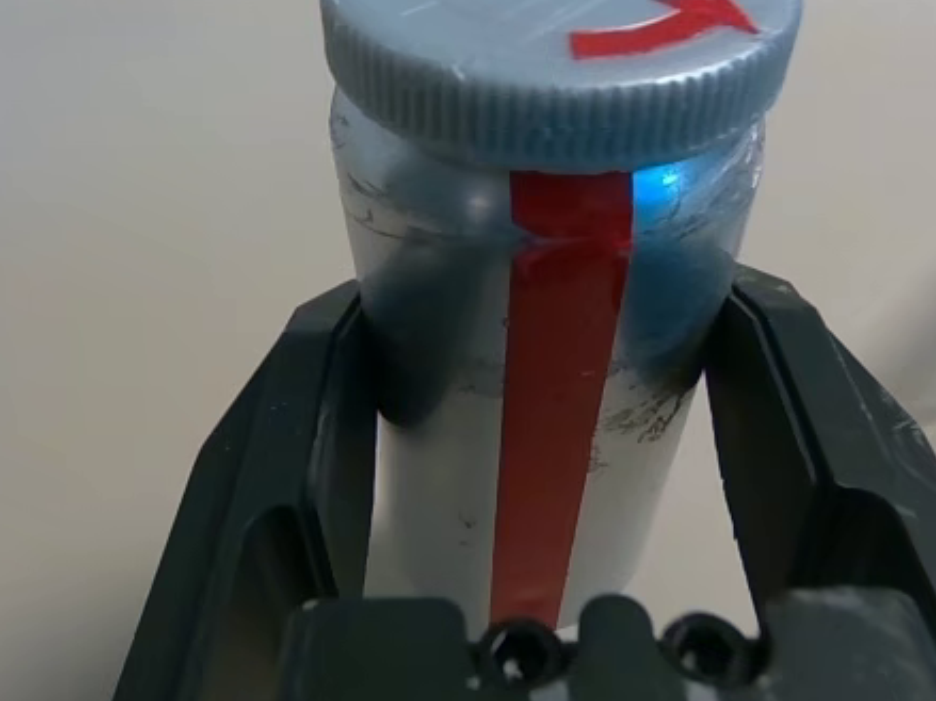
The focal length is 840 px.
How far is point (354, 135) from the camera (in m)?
0.09
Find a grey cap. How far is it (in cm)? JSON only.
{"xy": [521, 24], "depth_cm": 8.0}
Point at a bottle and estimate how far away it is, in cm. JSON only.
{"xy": [557, 52], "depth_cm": 7.7}
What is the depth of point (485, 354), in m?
0.10
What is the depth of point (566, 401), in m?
0.10
